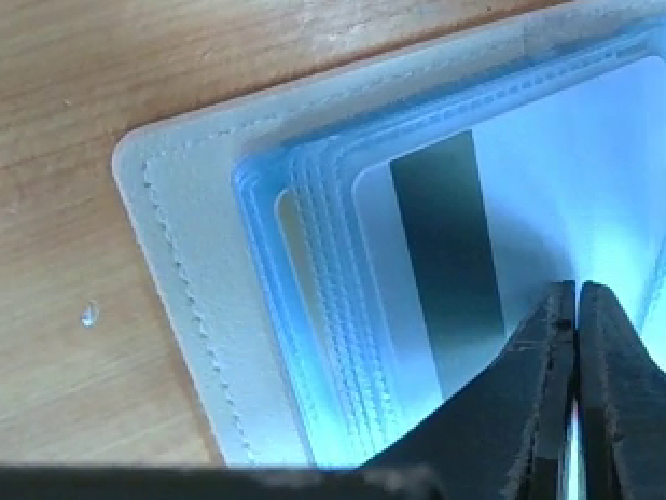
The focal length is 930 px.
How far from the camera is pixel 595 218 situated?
147mm

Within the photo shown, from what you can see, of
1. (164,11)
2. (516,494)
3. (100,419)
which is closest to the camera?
(516,494)

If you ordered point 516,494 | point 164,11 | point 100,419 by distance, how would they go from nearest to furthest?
point 516,494 < point 164,11 < point 100,419

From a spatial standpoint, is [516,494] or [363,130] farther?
[363,130]

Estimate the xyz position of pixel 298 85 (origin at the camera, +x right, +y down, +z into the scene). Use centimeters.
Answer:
(-0.4, -2.2, 12.9)

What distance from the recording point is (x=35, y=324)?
0.135 meters

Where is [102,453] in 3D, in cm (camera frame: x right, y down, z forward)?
(-3.1, 2.9, 14.8)

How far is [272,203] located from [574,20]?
5.2 cm

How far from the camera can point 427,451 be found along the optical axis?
8.4 cm

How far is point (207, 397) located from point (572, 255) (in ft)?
0.195

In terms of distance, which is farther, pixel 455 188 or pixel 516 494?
pixel 455 188

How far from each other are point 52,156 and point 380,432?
0.063m

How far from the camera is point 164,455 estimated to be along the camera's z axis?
0.496ft

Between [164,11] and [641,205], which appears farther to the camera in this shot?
[641,205]

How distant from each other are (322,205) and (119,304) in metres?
0.030

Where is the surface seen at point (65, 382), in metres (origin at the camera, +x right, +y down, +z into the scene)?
(-0.034, 0.018, 0.140)

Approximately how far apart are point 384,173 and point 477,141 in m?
0.015

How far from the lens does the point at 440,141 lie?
0.434 feet

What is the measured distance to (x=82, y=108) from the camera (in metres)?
0.123

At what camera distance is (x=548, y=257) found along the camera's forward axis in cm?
14.7

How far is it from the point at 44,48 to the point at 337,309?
0.169 feet

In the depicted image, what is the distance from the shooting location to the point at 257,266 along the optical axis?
0.139 m

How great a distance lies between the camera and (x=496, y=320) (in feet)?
0.486
